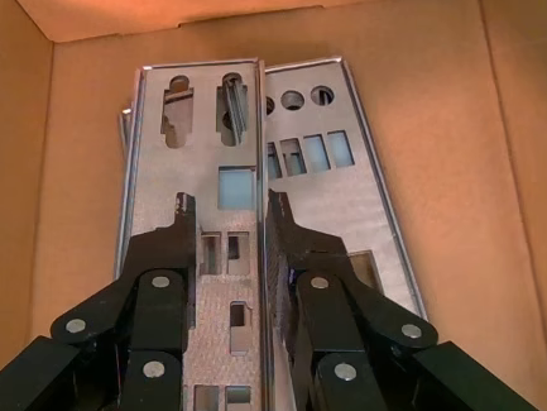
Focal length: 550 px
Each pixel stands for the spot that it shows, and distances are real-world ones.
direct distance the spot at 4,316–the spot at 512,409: 15.8 cm
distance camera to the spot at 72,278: 20.0 cm
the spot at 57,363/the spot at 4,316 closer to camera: the spot at 57,363
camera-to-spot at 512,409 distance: 9.4 cm
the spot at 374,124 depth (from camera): 21.3 cm
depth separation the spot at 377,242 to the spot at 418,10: 3.7 cm
